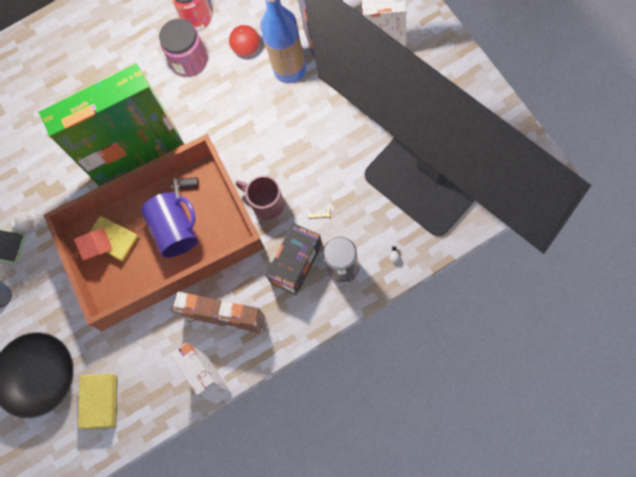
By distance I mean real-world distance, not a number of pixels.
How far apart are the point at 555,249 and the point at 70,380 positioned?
58.16 inches

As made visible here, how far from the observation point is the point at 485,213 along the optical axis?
1.645 m

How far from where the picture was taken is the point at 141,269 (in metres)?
1.671

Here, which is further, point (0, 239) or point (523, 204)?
point (0, 239)

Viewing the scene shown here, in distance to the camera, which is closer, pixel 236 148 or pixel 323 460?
pixel 236 148

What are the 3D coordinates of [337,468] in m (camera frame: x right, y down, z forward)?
(0.055, 0.657, 2.274)

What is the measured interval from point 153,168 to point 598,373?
55.57 inches

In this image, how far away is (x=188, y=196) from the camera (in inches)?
67.32

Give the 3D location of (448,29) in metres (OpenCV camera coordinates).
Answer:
(0.291, -0.466, 1.775)

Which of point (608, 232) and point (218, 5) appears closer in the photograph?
point (218, 5)

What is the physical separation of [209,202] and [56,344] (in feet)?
1.401

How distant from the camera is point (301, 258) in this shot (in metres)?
1.577

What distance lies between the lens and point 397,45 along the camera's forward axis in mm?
1257

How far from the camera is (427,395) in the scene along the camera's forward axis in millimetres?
2312

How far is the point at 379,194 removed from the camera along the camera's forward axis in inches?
66.02

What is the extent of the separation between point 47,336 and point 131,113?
1.600ft

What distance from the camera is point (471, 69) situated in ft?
5.715
